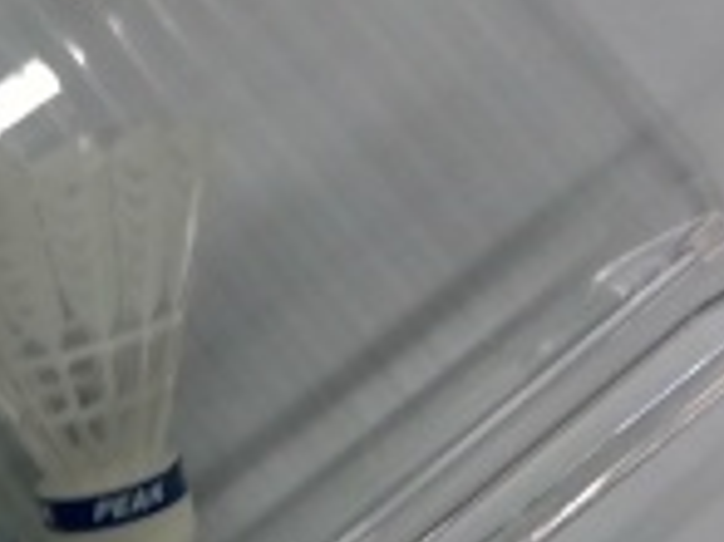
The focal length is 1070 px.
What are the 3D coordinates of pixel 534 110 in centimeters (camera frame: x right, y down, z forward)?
(3.5, -3.4, 23.2)

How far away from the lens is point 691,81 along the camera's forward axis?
24.0cm

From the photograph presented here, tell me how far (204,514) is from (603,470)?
0.079 metres

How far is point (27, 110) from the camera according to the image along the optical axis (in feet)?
0.691

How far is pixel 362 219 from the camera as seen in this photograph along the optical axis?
0.724 feet

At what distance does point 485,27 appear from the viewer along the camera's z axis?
0.764 ft

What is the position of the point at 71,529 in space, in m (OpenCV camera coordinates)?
(-0.048, 0.043, 0.174)

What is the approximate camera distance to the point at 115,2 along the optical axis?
8.58 inches

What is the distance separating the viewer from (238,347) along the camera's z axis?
212 mm

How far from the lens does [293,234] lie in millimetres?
217

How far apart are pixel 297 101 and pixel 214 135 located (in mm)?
19

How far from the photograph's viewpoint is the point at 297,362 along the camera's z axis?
214 millimetres

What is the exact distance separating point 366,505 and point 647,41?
0.380ft

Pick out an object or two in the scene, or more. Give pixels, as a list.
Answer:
- shuttlecock (105,367)

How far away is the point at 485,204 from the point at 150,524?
0.314 ft

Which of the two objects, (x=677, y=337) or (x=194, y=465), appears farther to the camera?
(x=677, y=337)
